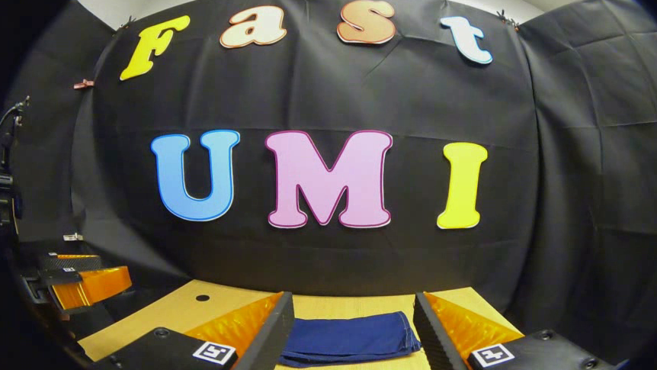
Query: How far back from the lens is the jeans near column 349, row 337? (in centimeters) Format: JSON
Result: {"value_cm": 52.4}
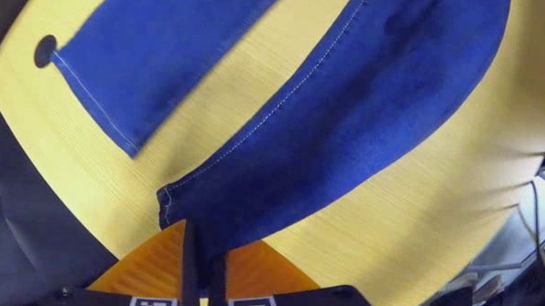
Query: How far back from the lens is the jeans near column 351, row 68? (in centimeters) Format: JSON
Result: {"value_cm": 19.9}
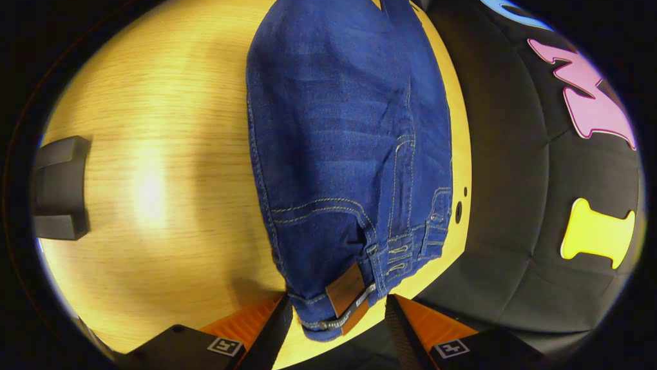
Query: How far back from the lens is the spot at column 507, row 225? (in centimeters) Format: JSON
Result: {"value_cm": 38.9}
